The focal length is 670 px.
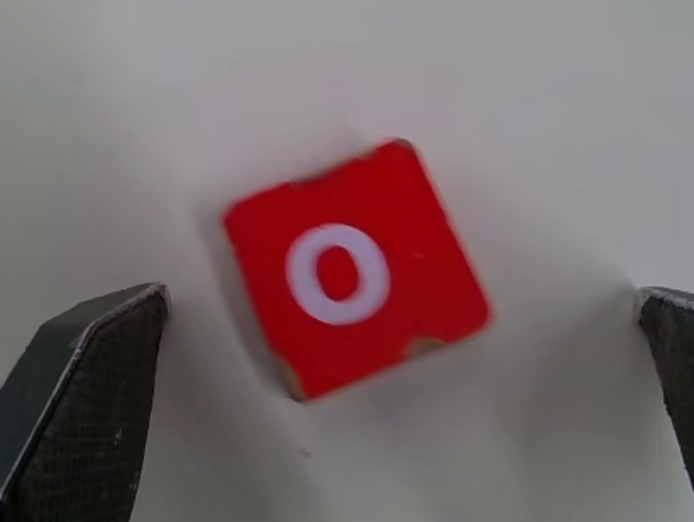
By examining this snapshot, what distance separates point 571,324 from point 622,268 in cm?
1.2

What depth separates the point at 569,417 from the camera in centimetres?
10.2

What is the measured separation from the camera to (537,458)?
0.330ft

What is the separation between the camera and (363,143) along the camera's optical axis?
106mm

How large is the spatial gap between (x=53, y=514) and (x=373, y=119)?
7.2 cm

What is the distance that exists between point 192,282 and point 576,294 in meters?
0.06

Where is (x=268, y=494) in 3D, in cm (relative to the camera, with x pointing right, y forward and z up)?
(-1.2, 9.7, -3.4)

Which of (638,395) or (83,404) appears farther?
(638,395)

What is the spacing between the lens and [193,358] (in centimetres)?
9.9

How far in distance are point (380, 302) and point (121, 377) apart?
3.7 cm

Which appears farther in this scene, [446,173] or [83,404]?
[446,173]

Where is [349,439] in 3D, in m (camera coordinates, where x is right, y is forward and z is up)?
(0.000, 0.099, -0.026)

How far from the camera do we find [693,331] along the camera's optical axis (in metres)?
0.09

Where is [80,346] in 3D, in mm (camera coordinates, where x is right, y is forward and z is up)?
(-29, 71, -9)

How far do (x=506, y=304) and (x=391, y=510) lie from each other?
3.5cm

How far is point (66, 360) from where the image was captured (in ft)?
0.23

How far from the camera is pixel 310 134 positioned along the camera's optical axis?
10.5 centimetres

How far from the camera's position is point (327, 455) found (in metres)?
0.10

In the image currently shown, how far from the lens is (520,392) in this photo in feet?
0.34

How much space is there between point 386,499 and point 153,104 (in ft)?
0.23
